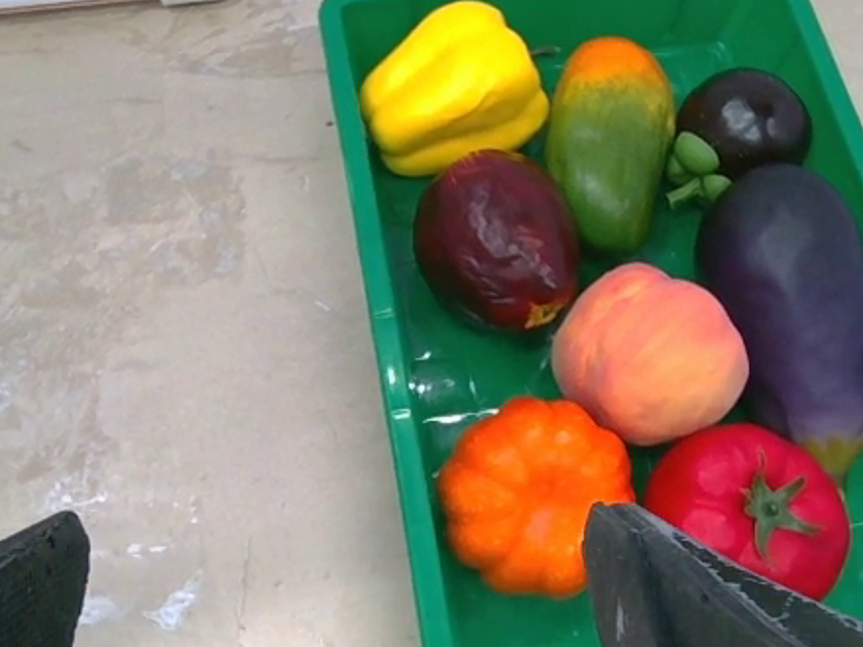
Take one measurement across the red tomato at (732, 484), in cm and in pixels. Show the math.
True size: about 7.6 cm
Edge pixels: (669, 451), (847, 547)
Size in the image = sqrt((847 - 669)^2 + (547 - 451)^2) = 202 px
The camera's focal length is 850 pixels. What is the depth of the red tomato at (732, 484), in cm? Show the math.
Distance from the camera = focal length * true size / size in the image = 850 * 7.6 / 202 = 32.0 cm
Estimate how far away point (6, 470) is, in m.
0.398
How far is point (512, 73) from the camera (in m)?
0.398
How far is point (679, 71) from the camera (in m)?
0.483
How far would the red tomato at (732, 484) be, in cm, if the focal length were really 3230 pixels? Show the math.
Distance from the camera = focal length * true size / size in the image = 3230 * 7.6 / 202 = 121.5 cm
